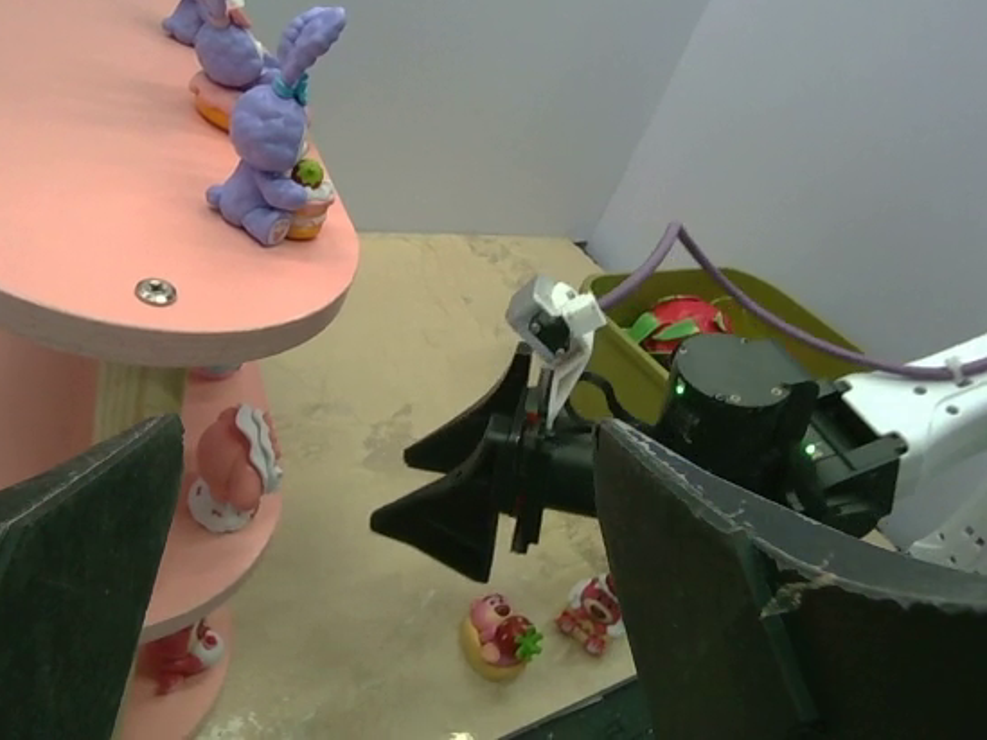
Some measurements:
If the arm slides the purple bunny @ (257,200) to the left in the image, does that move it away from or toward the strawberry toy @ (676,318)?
Away from.

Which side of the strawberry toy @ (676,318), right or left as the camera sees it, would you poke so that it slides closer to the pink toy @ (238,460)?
Right.

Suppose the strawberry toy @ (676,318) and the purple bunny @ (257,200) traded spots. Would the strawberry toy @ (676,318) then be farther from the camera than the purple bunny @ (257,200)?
No.

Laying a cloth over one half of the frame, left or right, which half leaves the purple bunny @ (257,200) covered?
Left.

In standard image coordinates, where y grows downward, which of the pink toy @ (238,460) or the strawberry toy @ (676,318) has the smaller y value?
The strawberry toy.

